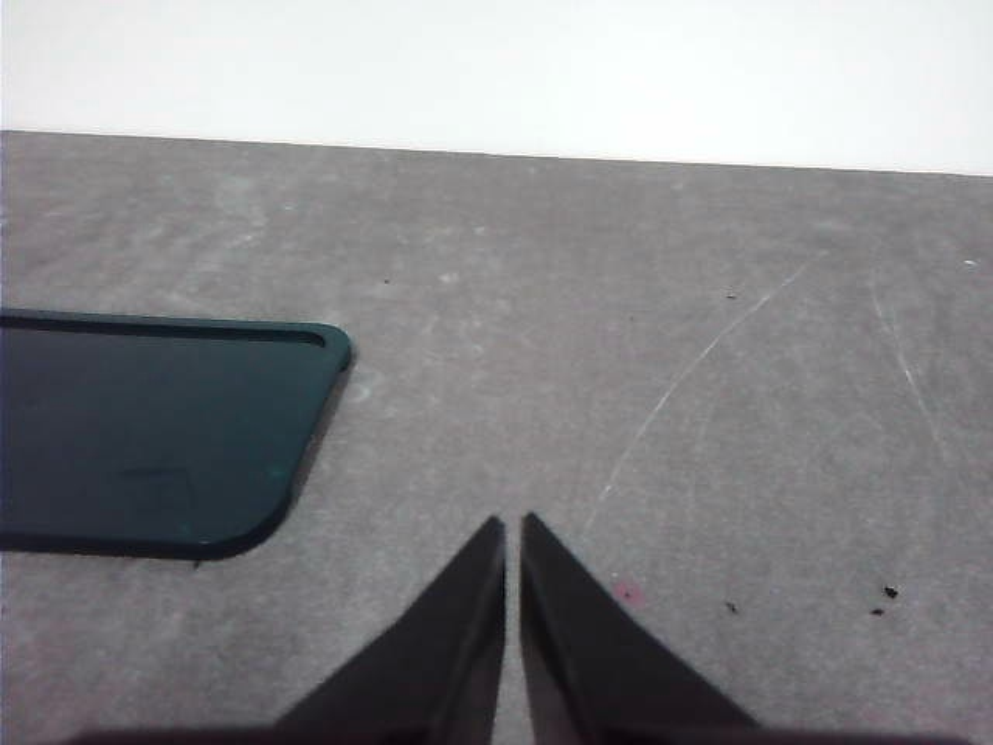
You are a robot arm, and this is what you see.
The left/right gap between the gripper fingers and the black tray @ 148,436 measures 16.1 centimeters left.
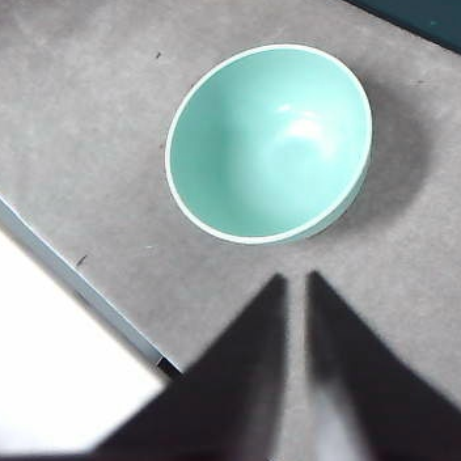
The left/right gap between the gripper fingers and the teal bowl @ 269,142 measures 1.7 centimeters left.
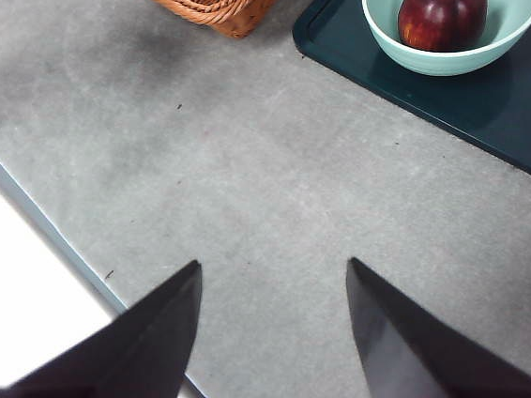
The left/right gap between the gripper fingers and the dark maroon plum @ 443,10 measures 11.9 centimeters right.
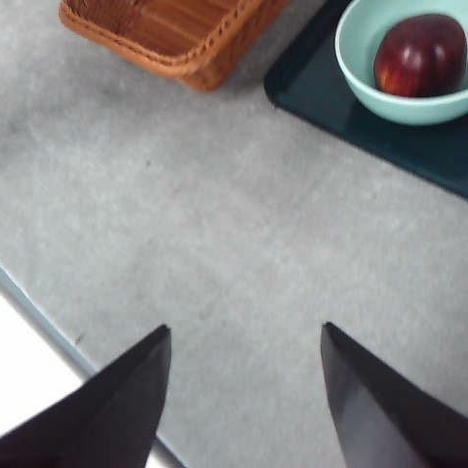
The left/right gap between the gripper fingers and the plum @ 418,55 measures 11.5 centimeters right.
